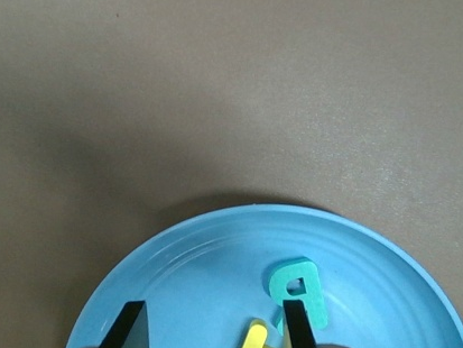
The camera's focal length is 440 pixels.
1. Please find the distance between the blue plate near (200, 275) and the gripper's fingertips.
approx 50 mm
